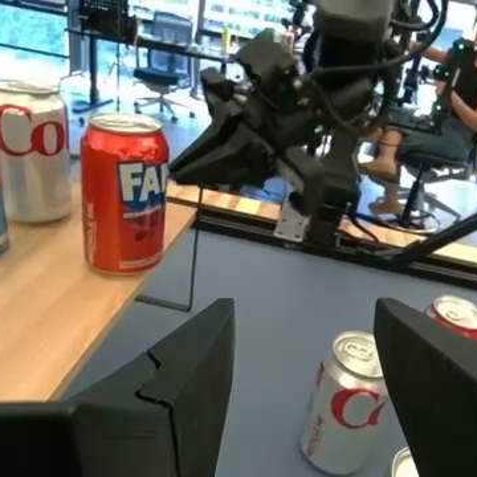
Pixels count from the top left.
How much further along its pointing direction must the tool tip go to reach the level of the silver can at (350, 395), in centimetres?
18.7 cm more.
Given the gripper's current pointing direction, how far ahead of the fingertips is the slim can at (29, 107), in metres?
Something like 0.276 m.
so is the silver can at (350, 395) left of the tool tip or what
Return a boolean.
False
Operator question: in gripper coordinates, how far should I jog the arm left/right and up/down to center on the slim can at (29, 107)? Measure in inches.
The in-plane displacement from the gripper axis to the slim can at (29, 107) amounts to 8.2 in to the left and 1.5 in up.
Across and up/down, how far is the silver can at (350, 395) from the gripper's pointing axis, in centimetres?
To center the silver can at (350, 395) on the tool axis, the gripper moves 5.8 cm to the right and 17.9 cm down.
